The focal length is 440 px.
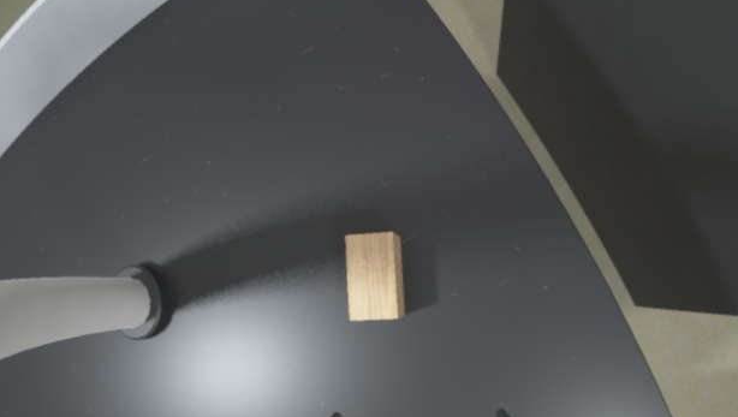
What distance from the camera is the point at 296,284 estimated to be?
448 mm

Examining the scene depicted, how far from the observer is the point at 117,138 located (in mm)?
543

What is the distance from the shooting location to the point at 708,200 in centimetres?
58.9

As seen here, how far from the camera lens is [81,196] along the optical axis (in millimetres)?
543

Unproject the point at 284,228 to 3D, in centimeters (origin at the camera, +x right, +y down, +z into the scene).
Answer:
(-9.0, 2.1, 46.1)

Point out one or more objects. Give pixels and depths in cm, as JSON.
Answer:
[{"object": "block", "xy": [374, 276], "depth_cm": 38.7}]

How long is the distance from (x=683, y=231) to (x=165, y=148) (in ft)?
2.994

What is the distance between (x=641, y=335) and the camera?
1.156 metres

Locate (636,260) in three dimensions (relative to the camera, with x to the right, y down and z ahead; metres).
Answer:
(0.714, 0.137, 1.022)

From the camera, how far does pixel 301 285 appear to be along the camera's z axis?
44.6cm

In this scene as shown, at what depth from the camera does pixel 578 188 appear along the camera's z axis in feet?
3.976

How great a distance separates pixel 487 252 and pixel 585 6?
55.8 centimetres

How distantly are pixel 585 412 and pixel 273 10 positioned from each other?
58.6 cm

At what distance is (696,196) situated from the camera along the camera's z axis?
2.042 ft
